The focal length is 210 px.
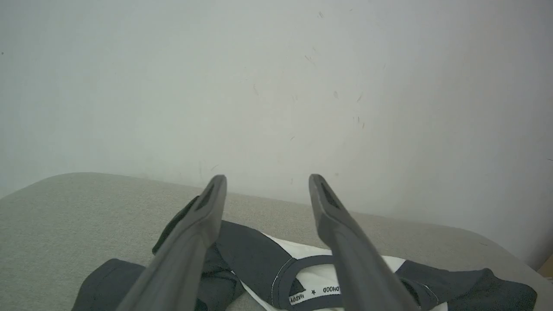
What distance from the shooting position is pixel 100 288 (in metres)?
0.199

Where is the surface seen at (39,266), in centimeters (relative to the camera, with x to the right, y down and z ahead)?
(-26.7, 13.0, 22.4)

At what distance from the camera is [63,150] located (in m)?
0.568

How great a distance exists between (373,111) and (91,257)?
0.614m

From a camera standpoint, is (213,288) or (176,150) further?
(176,150)

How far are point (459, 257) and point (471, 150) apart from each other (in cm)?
35.8

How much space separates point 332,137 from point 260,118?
20.1cm

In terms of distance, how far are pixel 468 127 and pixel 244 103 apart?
621 mm

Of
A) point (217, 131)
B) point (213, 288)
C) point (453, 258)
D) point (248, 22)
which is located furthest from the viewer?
point (217, 131)

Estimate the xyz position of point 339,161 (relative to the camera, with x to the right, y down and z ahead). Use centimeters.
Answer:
(18.3, 2.9, 60.2)

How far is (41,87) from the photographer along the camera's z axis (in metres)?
0.508

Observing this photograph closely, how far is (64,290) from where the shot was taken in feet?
0.677

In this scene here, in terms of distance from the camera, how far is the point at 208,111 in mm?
545

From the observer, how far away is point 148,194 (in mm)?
405

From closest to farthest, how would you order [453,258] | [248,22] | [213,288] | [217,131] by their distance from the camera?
[213,288] → [453,258] → [248,22] → [217,131]

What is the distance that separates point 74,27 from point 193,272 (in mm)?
677

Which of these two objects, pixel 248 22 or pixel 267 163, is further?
pixel 267 163

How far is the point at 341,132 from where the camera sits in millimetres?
573

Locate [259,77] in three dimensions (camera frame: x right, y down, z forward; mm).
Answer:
(-39, -181, 520)

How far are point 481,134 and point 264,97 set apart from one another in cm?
62.2

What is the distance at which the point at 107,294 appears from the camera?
196mm

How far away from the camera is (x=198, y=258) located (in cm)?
7.3

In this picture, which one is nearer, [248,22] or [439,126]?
[248,22]
